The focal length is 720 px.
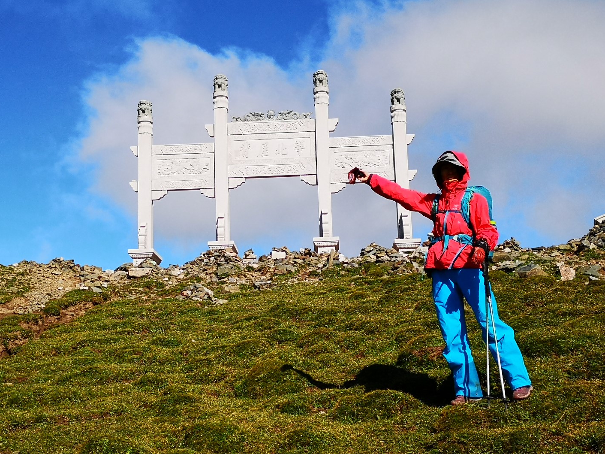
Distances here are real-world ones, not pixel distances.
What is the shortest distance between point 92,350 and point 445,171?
1156cm

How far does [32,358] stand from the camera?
18.7 m

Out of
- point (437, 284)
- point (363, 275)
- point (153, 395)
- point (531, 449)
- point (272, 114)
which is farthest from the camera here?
point (272, 114)

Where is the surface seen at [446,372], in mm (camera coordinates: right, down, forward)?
(2684, 2712, 13604)

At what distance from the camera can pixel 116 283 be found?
31164mm

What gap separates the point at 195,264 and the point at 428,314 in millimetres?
18369

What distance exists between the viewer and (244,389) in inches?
566

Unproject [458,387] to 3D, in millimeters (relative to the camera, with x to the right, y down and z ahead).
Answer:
(2478, 2557, 11604)

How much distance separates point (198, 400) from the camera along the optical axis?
45.5ft

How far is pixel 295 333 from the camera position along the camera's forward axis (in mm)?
18908

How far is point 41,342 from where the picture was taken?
66.1ft

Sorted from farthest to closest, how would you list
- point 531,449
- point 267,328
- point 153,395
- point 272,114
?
point 272,114 → point 267,328 → point 153,395 → point 531,449

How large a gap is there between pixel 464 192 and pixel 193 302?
610 inches

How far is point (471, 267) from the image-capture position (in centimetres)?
1114

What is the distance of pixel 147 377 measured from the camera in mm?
15695

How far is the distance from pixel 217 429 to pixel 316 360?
4.64m

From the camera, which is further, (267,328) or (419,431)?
(267,328)

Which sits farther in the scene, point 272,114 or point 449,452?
point 272,114

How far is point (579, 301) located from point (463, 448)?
9.67 metres

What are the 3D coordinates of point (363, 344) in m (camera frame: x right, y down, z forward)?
(1.42, 2.74, 16.86)

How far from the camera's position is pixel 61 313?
2463 centimetres

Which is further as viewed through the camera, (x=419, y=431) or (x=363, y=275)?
(x=363, y=275)

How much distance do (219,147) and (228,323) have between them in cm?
1834
